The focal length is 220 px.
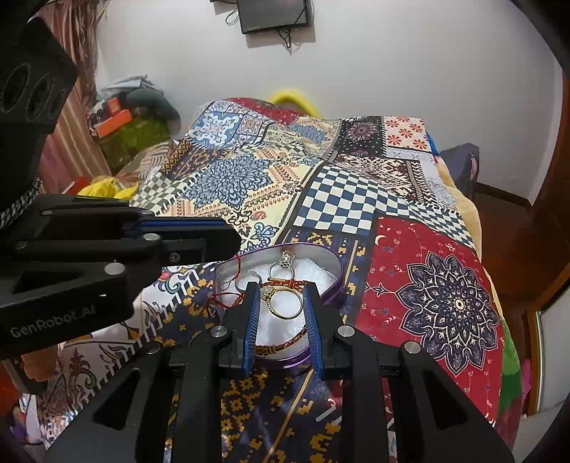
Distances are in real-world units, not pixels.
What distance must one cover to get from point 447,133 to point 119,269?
5.116ft

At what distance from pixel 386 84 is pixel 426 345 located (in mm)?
1321

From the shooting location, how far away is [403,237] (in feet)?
0.653

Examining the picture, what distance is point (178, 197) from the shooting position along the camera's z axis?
0.294 metres

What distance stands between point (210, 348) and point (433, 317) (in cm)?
16.3

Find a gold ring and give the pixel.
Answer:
(285, 303)

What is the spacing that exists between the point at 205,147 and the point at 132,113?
1220 millimetres

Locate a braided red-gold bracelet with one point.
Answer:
[285,343]

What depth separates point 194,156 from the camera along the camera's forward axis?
50.1 cm

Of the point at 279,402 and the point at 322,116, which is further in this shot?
the point at 322,116

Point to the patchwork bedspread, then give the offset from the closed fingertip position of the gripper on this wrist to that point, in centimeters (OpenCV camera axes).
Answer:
(249, 177), offset (-4.0, -11.5, 16.1)

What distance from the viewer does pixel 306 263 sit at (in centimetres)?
17.7

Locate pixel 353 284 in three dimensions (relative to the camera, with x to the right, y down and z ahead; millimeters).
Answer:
(64, 41, 175)

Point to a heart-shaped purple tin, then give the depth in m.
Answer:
(333, 278), 0.155 m

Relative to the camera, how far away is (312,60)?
94.5 centimetres

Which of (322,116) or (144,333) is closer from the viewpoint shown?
(144,333)

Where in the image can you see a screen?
[274,14]

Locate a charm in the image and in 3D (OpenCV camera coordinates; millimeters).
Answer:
[284, 264], at (6, 24, 178)

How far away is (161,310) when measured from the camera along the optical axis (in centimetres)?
17.9

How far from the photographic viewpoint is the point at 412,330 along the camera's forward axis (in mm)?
131

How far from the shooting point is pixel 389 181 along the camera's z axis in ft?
1.222

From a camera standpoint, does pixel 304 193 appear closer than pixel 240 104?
Yes

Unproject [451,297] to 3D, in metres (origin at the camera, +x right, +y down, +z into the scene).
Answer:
(0.151, 0.053, 0.141)
